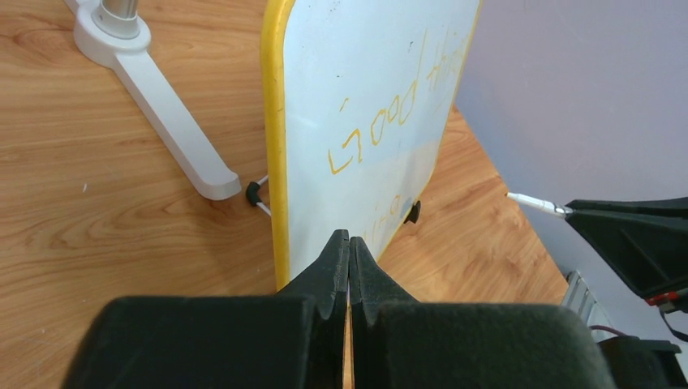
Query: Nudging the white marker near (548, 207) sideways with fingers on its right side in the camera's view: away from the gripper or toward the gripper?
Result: toward the gripper
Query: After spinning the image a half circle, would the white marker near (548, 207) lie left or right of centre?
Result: left
